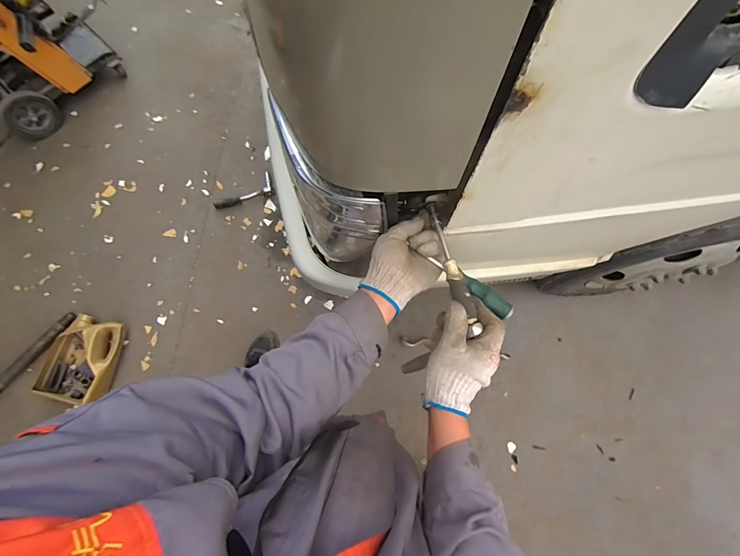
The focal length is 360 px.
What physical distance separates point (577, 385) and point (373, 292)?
1.224 meters

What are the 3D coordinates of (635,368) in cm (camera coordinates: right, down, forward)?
(100.0, 34.1, 136.1)

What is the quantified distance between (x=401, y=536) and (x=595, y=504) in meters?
1.334

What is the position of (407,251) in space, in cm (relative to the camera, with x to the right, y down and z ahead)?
(5.0, -3.6, 48.2)

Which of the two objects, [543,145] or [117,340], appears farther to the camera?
[117,340]

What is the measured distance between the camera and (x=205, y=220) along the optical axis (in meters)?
1.464

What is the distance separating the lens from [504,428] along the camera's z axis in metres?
1.287

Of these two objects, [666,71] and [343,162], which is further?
[343,162]

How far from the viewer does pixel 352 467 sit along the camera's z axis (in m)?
0.387

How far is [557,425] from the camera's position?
130.0 cm

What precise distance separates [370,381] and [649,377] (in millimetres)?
1047

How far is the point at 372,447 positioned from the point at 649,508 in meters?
1.354

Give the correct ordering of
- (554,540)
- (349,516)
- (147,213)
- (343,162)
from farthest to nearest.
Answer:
(147,213), (554,540), (343,162), (349,516)

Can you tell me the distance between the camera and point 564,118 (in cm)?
29.5

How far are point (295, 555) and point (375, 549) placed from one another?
7.0 cm

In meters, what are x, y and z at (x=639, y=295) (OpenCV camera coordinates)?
(1.042, 0.069, 1.398)

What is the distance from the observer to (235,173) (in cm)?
152.9

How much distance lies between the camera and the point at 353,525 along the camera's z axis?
0.320m

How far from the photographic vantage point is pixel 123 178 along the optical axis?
1.512 metres

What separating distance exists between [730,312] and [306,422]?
5.768 feet

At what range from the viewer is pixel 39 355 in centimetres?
128.7

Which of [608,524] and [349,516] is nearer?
[349,516]

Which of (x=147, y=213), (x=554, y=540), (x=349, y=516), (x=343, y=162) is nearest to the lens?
(x=349, y=516)
